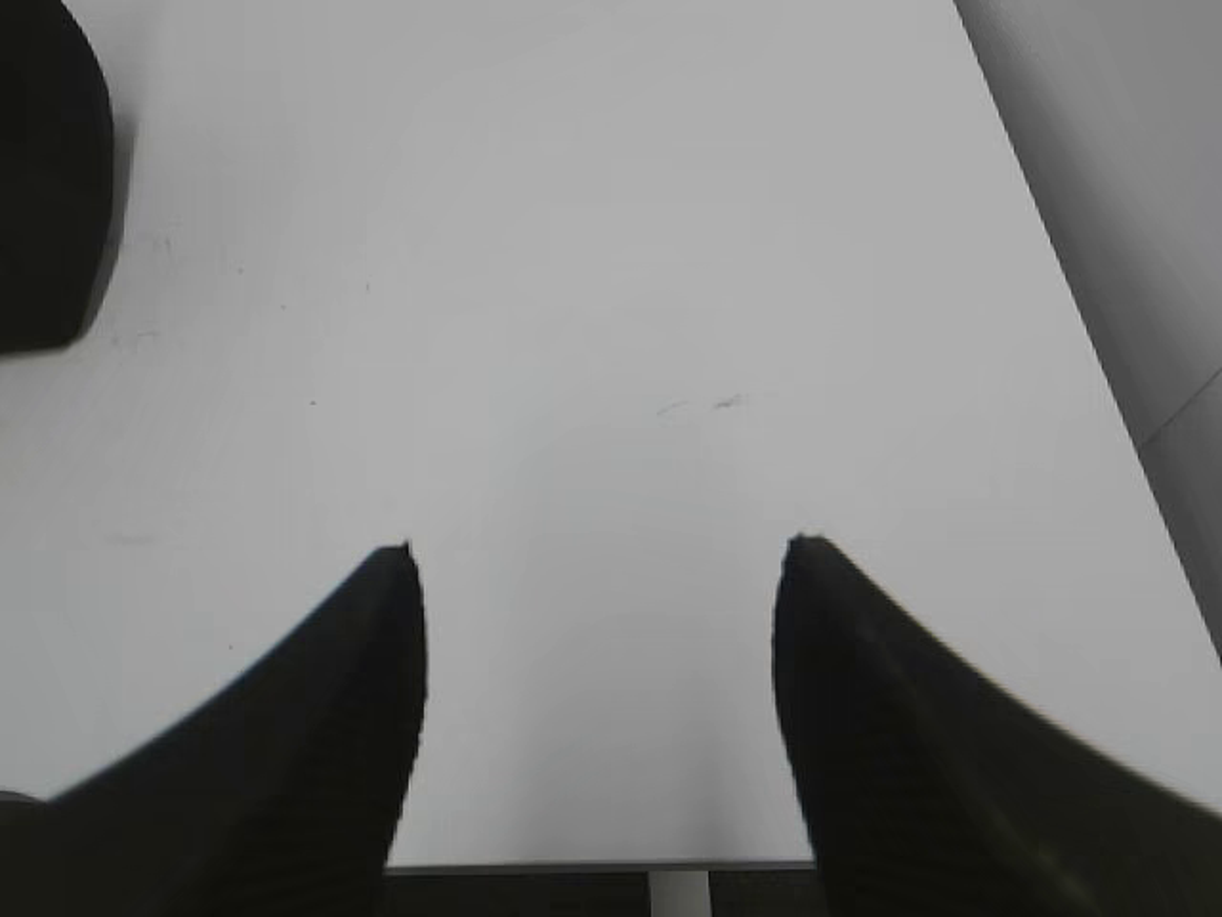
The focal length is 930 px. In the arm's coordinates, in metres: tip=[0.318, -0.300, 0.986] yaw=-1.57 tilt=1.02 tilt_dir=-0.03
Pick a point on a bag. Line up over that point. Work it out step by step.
Bag: pixel (48, 172)
Going straight down, the gripper lands at: (557, 884)
Error right in the picture ≈ -0.205 m
Error up in the picture ≈ 0.244 m
Picture right, in the arm's axes = (cos(yaw), sin(yaw)) = (cos(-1.57), sin(-1.57)) = (0.001, -1.000)
Picture up, in the arm's axes = (-sin(yaw), cos(yaw)) = (1.000, 0.001)
Move = error right × picture right + error up × picture up = -0.205 × (0.001, -1.000) + 0.244 × (1.000, 0.001) = (0.244, 0.205) m
New position = tip + move = (0.318, -0.300) + (0.244, 0.205) = (0.562, -0.095) m
Length of the move = √(0.244² + 0.205²) = 0.319 m
Lined up to begin with (within 0.02 m)? 0.319 ≥ 0.02, so no
